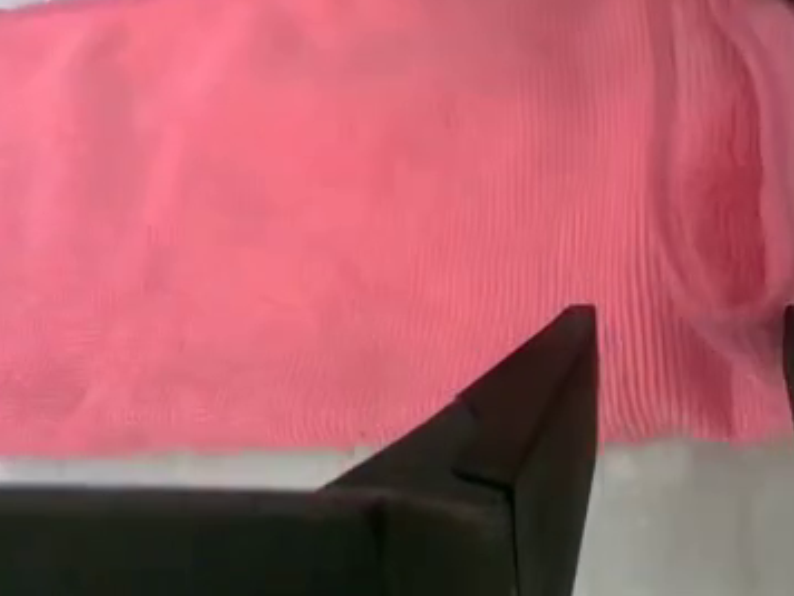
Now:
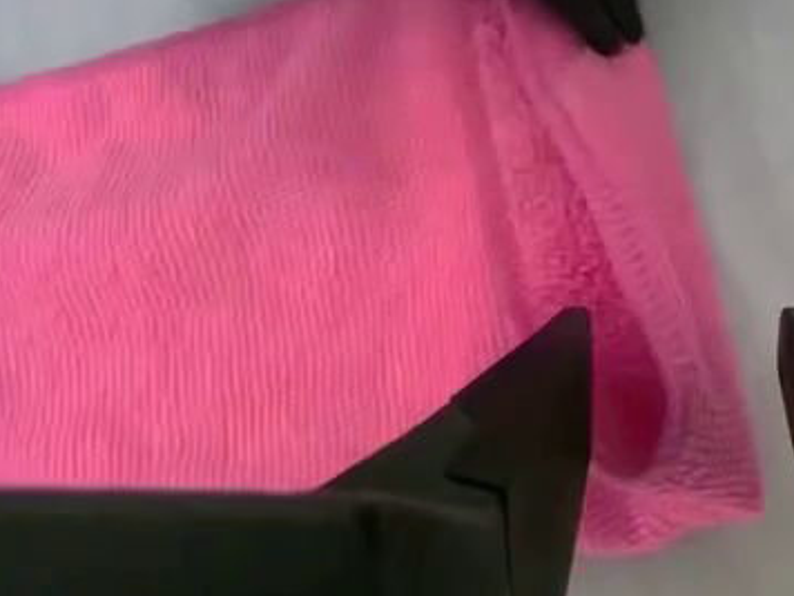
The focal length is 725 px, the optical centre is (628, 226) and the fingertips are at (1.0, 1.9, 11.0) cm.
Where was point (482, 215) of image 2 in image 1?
[654, 124]
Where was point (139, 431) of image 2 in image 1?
[355, 263]
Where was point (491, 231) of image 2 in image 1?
[659, 137]
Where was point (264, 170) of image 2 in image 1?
[476, 65]
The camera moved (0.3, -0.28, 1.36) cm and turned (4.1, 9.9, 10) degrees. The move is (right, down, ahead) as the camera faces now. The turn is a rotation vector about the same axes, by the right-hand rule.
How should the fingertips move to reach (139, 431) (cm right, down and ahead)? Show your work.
Same point in image 1: (355, 263)
Lens distortion: too large to triangulate
Depth by eye ≈ 14.7 cm
Right of the camera ≈ -10.1 cm
Down from the camera ≈ 4.2 cm
From the fingertips = (right, down, depth) - fingertips = (-10.1, 4.2, 14.7) - (1.0, 1.9, 11.0) = (-11.1, 2.3, 3.7) cm
Between the fingers? no
